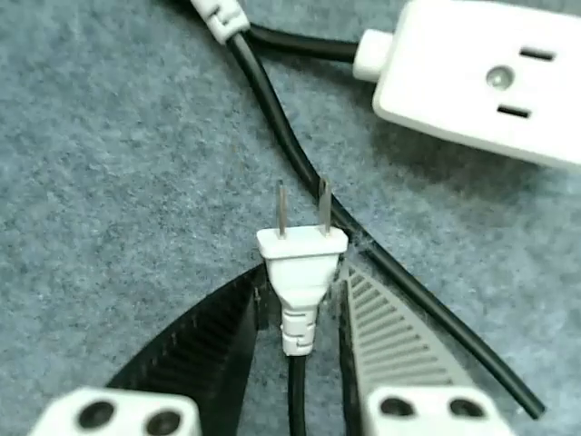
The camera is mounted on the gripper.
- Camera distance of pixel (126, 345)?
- 0.143 metres
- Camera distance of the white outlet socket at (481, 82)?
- 0.089 metres
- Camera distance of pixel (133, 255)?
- 0.136 metres
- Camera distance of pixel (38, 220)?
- 0.139 metres
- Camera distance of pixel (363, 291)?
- 0.111 metres
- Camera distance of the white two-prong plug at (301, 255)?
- 0.109 metres
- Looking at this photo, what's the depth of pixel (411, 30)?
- 0.091 metres
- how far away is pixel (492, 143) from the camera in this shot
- 0.091 metres
